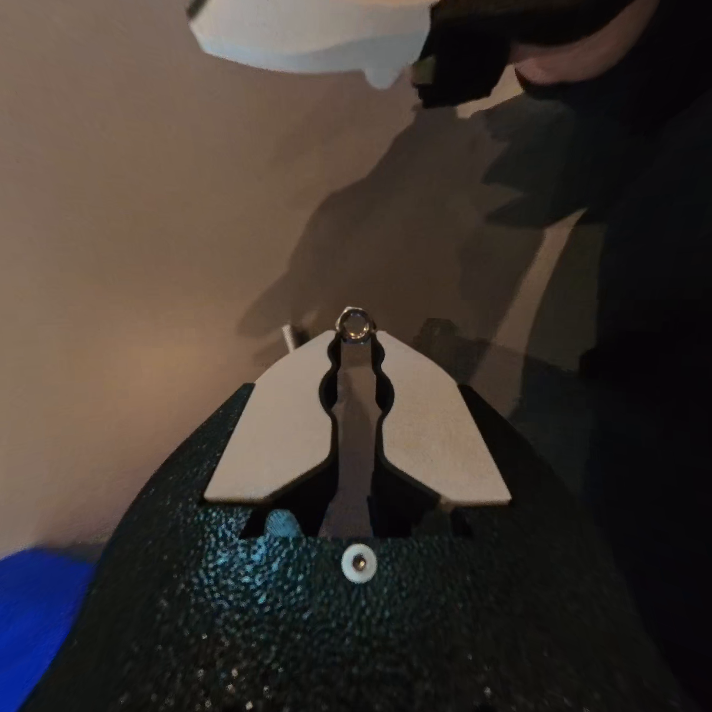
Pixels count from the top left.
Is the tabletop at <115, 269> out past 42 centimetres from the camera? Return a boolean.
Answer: false
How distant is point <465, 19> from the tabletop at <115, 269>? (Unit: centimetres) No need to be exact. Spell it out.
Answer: twenty-five centimetres
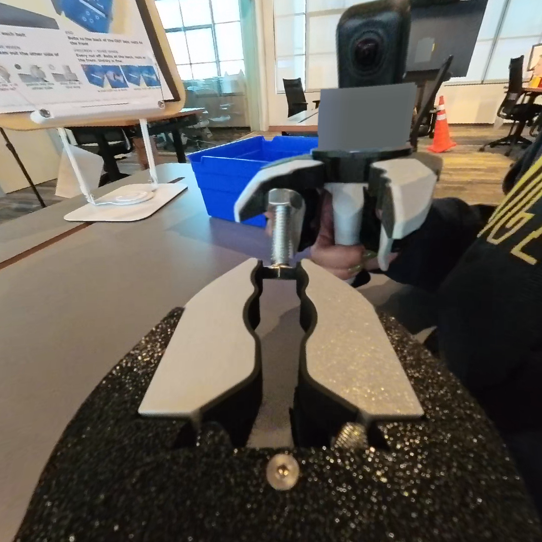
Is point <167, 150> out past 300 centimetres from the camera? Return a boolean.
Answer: true
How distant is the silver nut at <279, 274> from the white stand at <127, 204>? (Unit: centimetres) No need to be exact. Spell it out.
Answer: fifty-four centimetres
